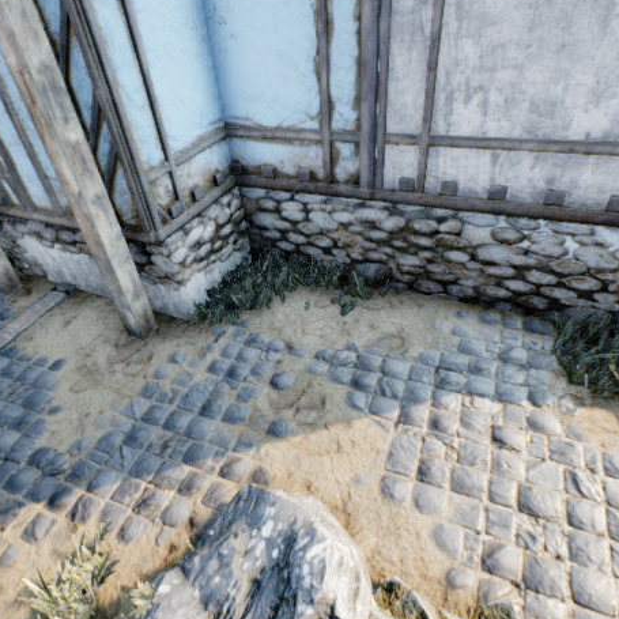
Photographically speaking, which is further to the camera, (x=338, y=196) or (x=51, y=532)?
(x=338, y=196)

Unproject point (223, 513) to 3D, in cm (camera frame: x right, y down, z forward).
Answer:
(-64, 151, 310)

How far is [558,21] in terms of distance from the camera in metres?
3.52

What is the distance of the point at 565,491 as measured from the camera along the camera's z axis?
10.7ft

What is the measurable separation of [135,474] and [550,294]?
428 centimetres

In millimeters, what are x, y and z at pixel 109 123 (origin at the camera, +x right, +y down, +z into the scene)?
(-1799, -1659, 3817)

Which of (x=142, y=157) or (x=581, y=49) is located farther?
(x=142, y=157)

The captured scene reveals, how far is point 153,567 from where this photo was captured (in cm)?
293

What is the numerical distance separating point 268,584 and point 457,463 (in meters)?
1.80

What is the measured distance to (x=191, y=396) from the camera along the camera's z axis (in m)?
4.17

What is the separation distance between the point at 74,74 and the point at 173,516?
381 centimetres

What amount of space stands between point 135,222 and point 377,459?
3.37 metres

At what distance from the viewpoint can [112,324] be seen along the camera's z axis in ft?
16.9

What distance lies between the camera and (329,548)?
2.39 meters

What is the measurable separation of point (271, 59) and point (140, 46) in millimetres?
1313

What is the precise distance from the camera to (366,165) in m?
4.74

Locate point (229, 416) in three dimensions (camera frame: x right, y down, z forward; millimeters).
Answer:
(-758, 1003, 3951)

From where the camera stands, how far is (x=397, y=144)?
4.49m

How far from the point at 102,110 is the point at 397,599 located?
4310 millimetres

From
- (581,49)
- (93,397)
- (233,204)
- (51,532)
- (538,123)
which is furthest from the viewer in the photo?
(233,204)

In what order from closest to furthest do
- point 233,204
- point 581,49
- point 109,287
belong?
1. point 581,49
2. point 109,287
3. point 233,204

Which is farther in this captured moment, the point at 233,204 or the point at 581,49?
the point at 233,204

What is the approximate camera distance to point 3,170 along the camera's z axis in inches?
196
